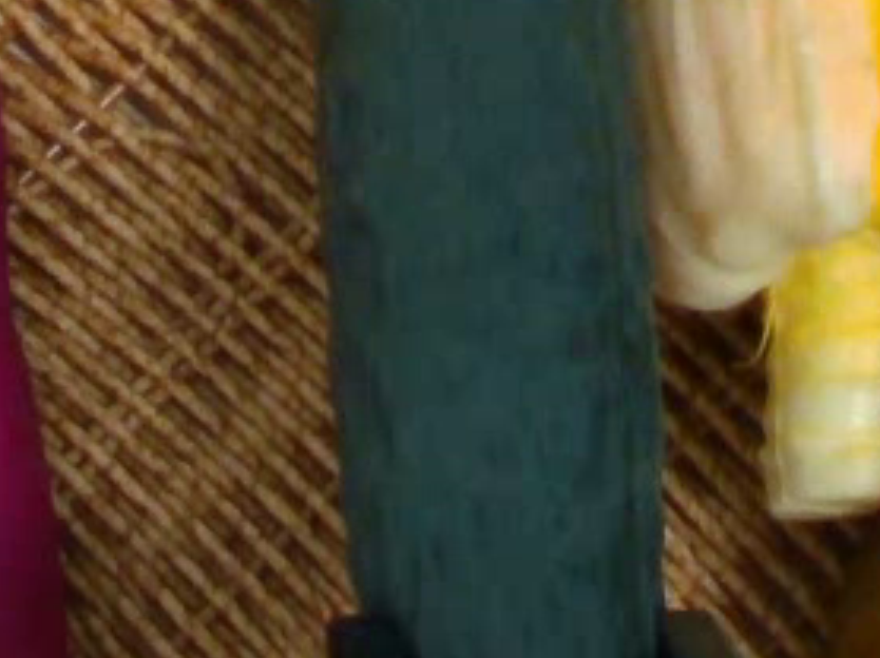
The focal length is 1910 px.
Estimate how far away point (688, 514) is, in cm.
27.0
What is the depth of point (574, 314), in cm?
18.8
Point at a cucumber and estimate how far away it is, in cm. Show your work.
Pixel: (495, 381)
Opposite edges: (338, 393), (656, 367)
Size in pixels = √((656 - 338)² + (393 - 367)²) = 319 px
True size ≈ 3.2 cm
Depth = focal length · true size / size in pixels = 1910 · 3.2 / 319 = 19.2 cm
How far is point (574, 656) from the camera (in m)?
0.18
